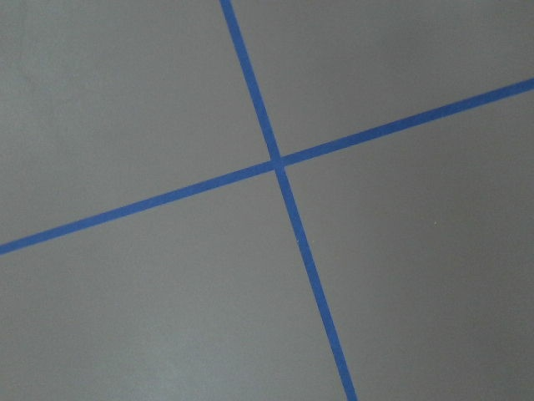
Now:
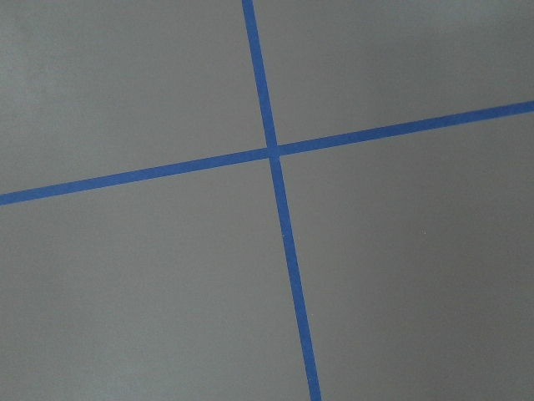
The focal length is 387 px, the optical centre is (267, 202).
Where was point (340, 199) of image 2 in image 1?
[347, 199]
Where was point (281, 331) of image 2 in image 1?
[307, 328]
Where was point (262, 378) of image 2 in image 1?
[295, 372]
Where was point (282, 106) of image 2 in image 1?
[280, 118]
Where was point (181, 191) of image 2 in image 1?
[196, 212]
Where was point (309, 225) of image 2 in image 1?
[321, 227]
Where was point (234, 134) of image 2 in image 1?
[238, 151]
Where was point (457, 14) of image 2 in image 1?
out of view
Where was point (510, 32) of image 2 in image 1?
out of view
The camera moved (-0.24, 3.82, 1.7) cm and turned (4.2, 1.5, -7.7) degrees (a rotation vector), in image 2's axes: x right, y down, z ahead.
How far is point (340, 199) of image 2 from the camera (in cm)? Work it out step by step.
In image 1: (347, 199)
Lens distortion: small
With the camera's turn undone = (347, 199) rotated by (-4.2, -1.5, 7.7) degrees = (335, 237)
Shift in y = 237 − 199 = 38 px
Pixels from centre = 237 − 202 = 35 px
Depth = (focal length × move down − pixels from centre × move ahead) ÷ shift = (387 × 3.82 − 35 × 1.7) ÷ 38 = (1478.34 − 59.5) ÷ 38 = 1418.84 ÷ 38 = 37.3 cm
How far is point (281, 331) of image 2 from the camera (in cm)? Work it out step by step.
In image 1: (307, 328)
Lens distortion: small
With the camera's turn undone = (307, 328) rotated by (-4.2, -1.5, 7.7) degrees = (278, 364)
Shift in y = 364 − 331 = 33 px
Pixels from centre = 364 − 202 = 162 px
Depth = (focal length × move down − pixels from centre × move ahead) ÷ shift = (387 × 3.82 − 162 × 1.7) ÷ 33 = (1478.34 − 275.4) ÷ 33 = 1202.94 ÷ 33 = 36.5 cm
